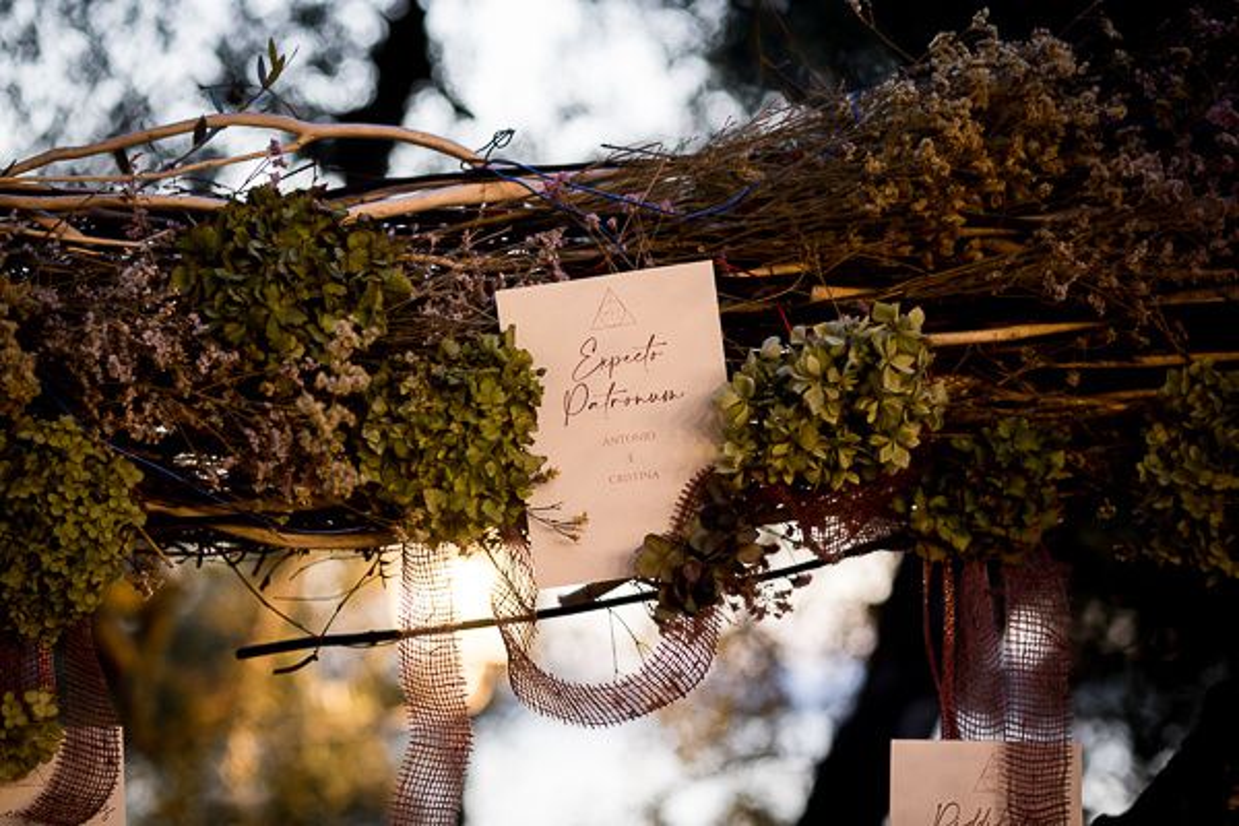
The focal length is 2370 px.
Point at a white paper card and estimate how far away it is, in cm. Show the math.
Position in the image: (620, 407)
Endpoints: (587, 581), (641, 271)
Span in pixels = sqrt((641 - 587)^2 + (581 - 271)^2) = 315 px
True span ≈ 19.1 cm
Distance from the camera = focal length * true span / span in pixels = 2370 * 19.1 / 315 = 143.7 cm
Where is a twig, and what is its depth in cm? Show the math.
Position in the image: (517, 618)
Endpoints: (238, 655), (895, 544)
Span in pixels = sqrt((895 - 238)^2 + (655 - 544)^2) = 666 px
True span ≈ 43.7 cm
Distance from the camera = focal length * true span / span in pixels = 2370 * 43.7 / 666 = 155.5 cm
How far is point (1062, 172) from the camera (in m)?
1.456
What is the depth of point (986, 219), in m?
1.478
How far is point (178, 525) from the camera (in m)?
1.522
